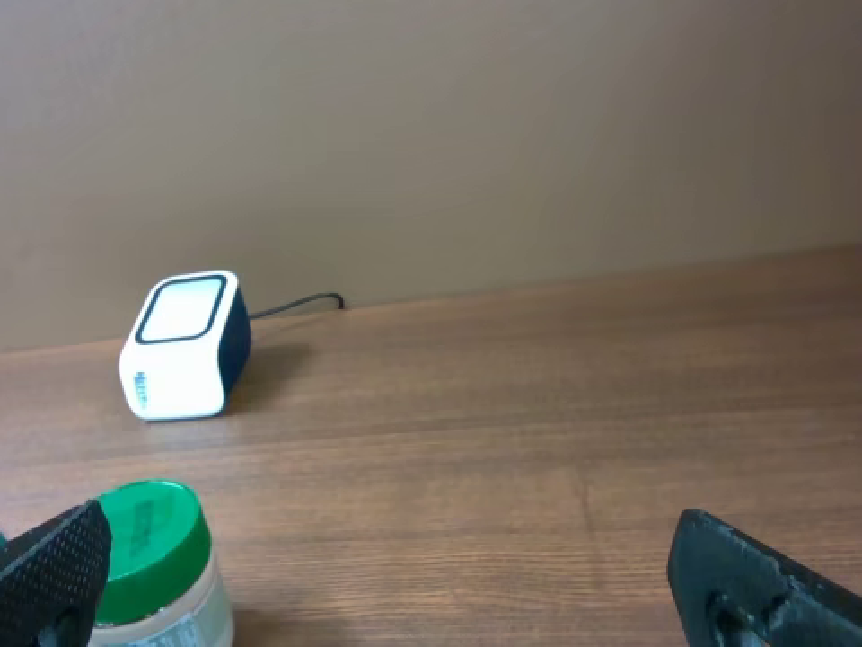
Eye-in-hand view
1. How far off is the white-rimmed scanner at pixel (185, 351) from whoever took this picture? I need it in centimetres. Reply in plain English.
From where the picture was taken, the white-rimmed scanner at pixel (185, 351) is about 47.6 cm away.
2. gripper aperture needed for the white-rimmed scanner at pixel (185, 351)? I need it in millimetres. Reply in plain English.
To grasp the white-rimmed scanner at pixel (185, 351), the gripper must open about 106 mm.
